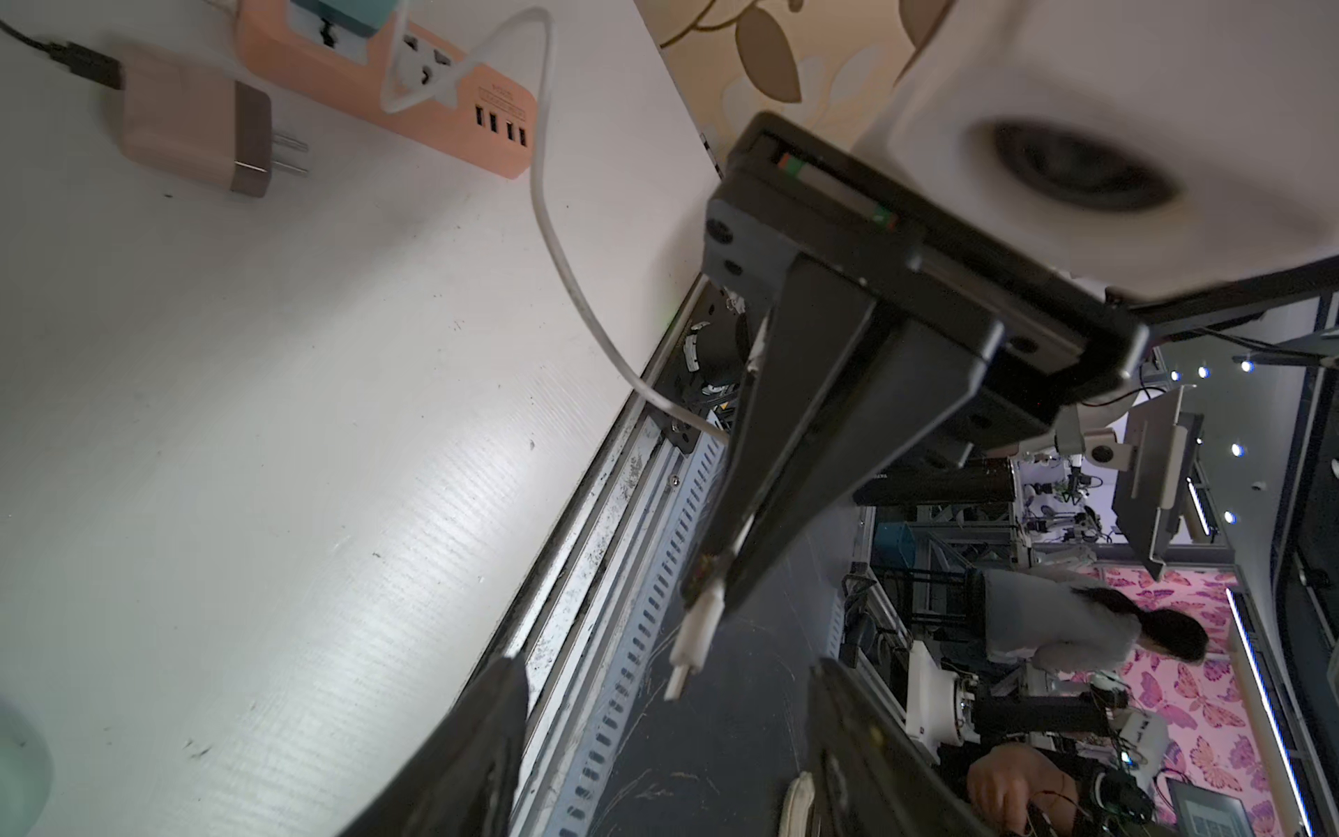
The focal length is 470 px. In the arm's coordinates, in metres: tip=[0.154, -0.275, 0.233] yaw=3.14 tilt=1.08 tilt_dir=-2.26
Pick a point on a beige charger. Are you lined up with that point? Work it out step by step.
Beige charger: at (194, 120)
Going straight down, the gripper lands at: (331, 611)
Gap right in the picture ~ -0.090 m
Gap up in the picture ~ 0.191 m
Picture right, in the arm's axes = (cos(yaw), sin(yaw)) = (cos(3.14), sin(3.14)) = (-1.000, 0.002)
Picture up, in the arm's axes = (-sin(yaw), cos(yaw)) = (-0.002, -1.000)
Move = gap right * picture right + gap up * picture up = -0.090 * (-1.000, 0.002) + 0.191 * (-0.002, -1.000) = (0.090, -0.191) m
New position = tip + move = (0.154, -0.275) + (0.090, -0.191) = (0.244, -0.466) m
Length of the move = sqrt(0.090**2 + (-0.191)**2) = 0.211 m
Lined up (within 0.02 m)? 0.211 >= 0.02, so no
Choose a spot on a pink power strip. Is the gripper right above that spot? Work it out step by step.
Pink power strip: at (390, 80)
Going straight down, the gripper lands at: (331, 611)
Gap right in the picture ~ -0.027 m (measured parallel to the ground, though from here the point appears right of the landing spot)
Gap up in the picture ~ 0.257 m
Picture right, in the arm's axes = (cos(yaw), sin(yaw)) = (cos(3.14), sin(3.14)) = (-1.000, 0.002)
Picture up, in the arm's axes = (-sin(yaw), cos(yaw)) = (-0.002, -1.000)
Move = gap right * picture right + gap up * picture up = -0.027 * (-1.000, 0.002) + 0.257 * (-0.002, -1.000) = (0.026, -0.257) m
New position = tip + move = (0.154, -0.275) + (0.026, -0.257) = (0.180, -0.532) m
Length of the move = sqrt(0.026**2 + (-0.257)**2) = 0.258 m
Lined up (within 0.02 m)? 0.258 >= 0.02, so no
